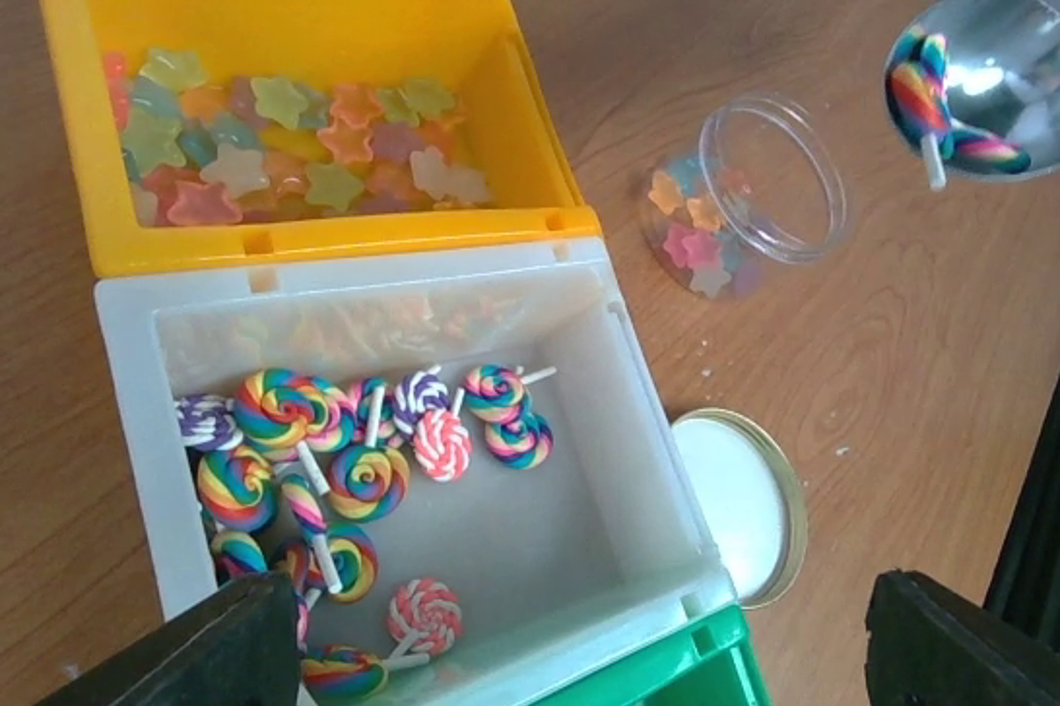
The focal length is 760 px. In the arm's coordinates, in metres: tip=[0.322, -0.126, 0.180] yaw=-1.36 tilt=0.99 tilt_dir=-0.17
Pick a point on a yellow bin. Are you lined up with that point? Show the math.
Yellow bin: pixel (317, 0)
Going straight down, the gripper lands at: (328, 672)
Offset right in the image ≈ -0.041 m
Offset up in the image ≈ 0.212 m
Image right, in the arm's axes = (cos(yaw), sin(yaw)) = (cos(-1.36), sin(-1.36)) = (0.209, -0.978)
Image up, in the arm's axes = (-sin(yaw), cos(yaw)) = (0.978, 0.209)
Move = offset right × image right + offset up × image up = -0.041 × (0.209, -0.978) + 0.212 × (0.978, 0.209) = (0.199, 0.084) m
New position = tip + move = (0.322, -0.126) + (0.199, 0.084) = (0.521, -0.042) m
Length of the move = √(0.199² + 0.084²) = 0.216 m
Lined up (within 0.02 m)? 0.216 ≥ 0.02, so no
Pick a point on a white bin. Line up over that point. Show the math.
White bin: pixel (575, 559)
Going straight down, the gripper lands at: (328, 672)
Offset right in the image ≈ 0.091 m
Offset up in the image ≈ 0.043 m
Image right, in the arm's axes = (cos(yaw), sin(yaw)) = (cos(-1.36), sin(-1.36)) = (0.209, -0.978)
Image up, in the arm's axes = (-sin(yaw), cos(yaw)) = (0.978, 0.209)
Move = offset right × image right + offset up × image up = 0.091 × (0.209, -0.978) + 0.043 × (0.978, 0.209) = (0.061, -0.080) m
New position = tip + move = (0.322, -0.126) + (0.061, -0.080) = (0.383, -0.206) m
Length of the move = √(0.061² + (-0.080)²) = 0.101 m
Lined up before moving (within 0.02 m)? 0.101 ≥ 0.02, so no
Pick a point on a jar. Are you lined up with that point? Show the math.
Jar: pixel (699, 220)
Going straight down, the gripper lands at: (328, 672)
Offset right in the image ≈ 0.143 m
Offset up in the image ≈ 0.200 m
Image right, in the arm's axes = (cos(yaw), sin(yaw)) = (cos(-1.36), sin(-1.36)) = (0.209, -0.978)
Image up, in the arm's axes = (-sin(yaw), cos(yaw)) = (0.978, 0.209)
Move = offset right × image right + offset up × image up = 0.143 × (0.209, -0.978) + 0.200 × (0.978, 0.209) = (0.225, -0.098) m
New position = tip + move = (0.322, -0.126) + (0.225, -0.098) = (0.547, -0.224) m
Length of the move = √(0.225² + (-0.098)²) = 0.245 m
Lined up (within 0.02 m)? 0.245 ≥ 0.02, so no
